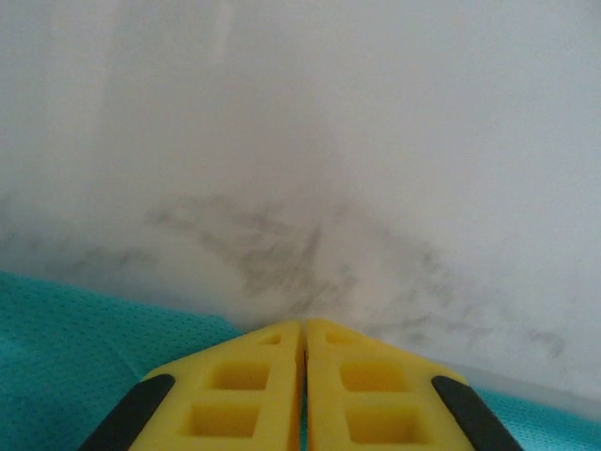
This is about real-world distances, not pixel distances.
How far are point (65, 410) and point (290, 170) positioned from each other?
2.70 inches

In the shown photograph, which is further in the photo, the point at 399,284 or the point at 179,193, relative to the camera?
the point at 399,284

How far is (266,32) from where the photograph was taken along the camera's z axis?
0.07 metres

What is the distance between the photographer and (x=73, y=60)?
65mm

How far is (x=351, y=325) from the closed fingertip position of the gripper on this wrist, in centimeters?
1.3

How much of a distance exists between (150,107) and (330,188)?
41 millimetres

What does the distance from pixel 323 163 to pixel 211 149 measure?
24 mm

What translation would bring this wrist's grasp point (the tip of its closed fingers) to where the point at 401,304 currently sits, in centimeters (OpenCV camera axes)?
(2.6, -0.8, 0.2)

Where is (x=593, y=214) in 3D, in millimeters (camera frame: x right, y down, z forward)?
(87, -3, 107)

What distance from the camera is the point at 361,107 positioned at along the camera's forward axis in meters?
0.08

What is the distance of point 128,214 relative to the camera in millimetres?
74

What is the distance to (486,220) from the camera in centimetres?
9.8

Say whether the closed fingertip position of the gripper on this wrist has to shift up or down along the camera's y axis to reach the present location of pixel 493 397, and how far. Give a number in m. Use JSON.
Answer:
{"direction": "down", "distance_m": 0.023}

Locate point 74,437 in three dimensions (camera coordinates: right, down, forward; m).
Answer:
(-0.048, 0.045, 0.078)

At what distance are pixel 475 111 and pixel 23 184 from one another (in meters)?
0.10

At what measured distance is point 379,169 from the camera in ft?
0.28

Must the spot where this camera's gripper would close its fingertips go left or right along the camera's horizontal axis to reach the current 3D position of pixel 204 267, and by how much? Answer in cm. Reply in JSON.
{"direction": "left", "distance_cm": 2.2}

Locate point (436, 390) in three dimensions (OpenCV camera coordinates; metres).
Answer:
(0.023, 0.028, 0.061)

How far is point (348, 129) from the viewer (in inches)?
3.21

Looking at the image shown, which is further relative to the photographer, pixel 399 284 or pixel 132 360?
pixel 399 284

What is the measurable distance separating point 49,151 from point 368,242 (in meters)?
0.07

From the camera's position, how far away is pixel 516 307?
10.9cm

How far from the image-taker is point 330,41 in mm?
76
